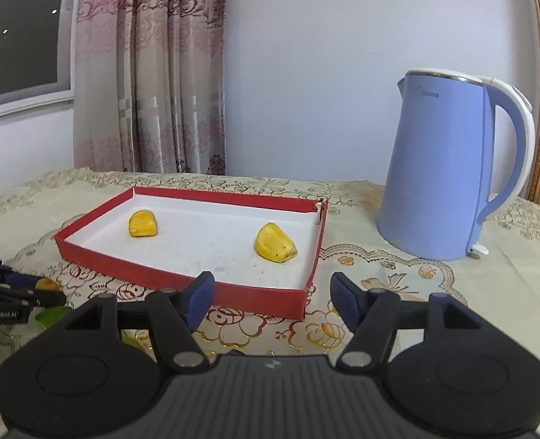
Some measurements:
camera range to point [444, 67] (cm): 67.6
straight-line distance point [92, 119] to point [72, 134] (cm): 18.0
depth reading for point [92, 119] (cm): 78.3
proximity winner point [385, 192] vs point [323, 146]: point [385, 192]
